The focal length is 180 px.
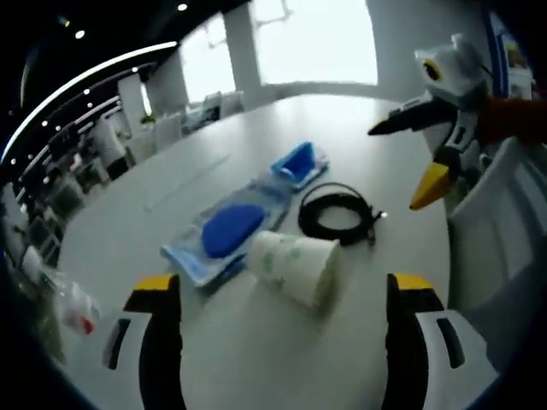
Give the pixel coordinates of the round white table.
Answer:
(256, 360)

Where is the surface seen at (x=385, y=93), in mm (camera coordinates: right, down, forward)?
(1224, -1263, 1603)

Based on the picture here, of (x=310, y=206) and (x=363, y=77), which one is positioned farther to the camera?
(x=363, y=77)

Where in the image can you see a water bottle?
(72, 303)

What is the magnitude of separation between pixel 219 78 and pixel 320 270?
377.2cm

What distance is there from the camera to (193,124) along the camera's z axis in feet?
8.00

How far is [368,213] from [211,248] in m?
0.23

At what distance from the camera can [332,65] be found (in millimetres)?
1741

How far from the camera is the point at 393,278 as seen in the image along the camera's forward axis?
0.294 feet

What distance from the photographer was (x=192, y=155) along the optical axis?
0.60 meters

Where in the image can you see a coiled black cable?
(337, 213)

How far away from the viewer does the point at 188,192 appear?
1.268 ft

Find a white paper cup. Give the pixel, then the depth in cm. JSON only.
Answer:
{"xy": [295, 266], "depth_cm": 14.8}

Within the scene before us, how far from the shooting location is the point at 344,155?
1.392 ft

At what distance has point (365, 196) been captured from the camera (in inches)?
11.56

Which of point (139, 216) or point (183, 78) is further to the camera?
point (183, 78)

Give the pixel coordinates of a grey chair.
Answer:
(504, 230)

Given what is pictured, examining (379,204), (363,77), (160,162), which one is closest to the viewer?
(379,204)

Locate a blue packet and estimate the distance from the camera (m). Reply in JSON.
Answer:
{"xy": [299, 163], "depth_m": 0.367}

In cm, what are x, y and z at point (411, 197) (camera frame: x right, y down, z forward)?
(23.5, -0.6, 26.9)

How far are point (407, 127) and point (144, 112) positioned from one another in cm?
584.8

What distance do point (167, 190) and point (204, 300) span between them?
0.34 meters

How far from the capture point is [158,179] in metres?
0.48
